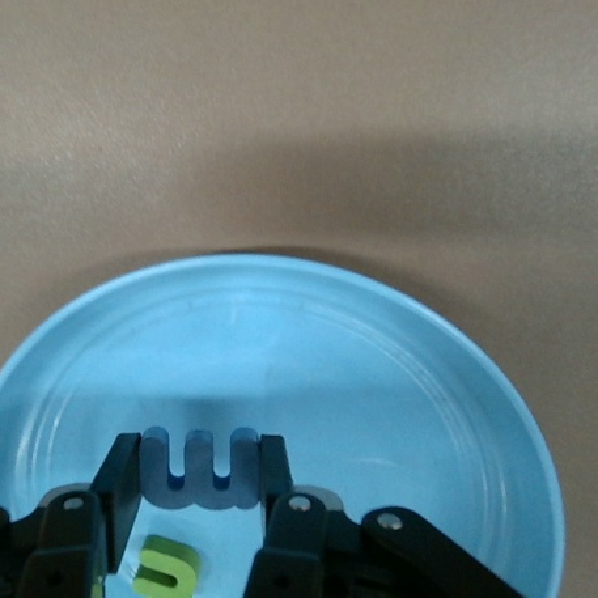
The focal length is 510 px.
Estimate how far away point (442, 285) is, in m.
0.170
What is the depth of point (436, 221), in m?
0.166
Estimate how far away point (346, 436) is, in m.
0.180
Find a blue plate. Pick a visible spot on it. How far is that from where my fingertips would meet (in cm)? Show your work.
Where the fingertips would meet: pixel (198, 481), depth ≈ 16.4 cm
Blue plate: pixel (393, 411), depth ≈ 17.4 cm
Ahead = object depth - fingertip depth = 17.4 - 16.4 = 1.0 cm
Right of the fingertips ≈ 6.6 cm
Down from the fingertips ≈ -2.0 cm
Straight-line distance = √(ahead² + right² + down²) = √(1.0² + 6.6² + (-2.0)²) = 7.0 cm
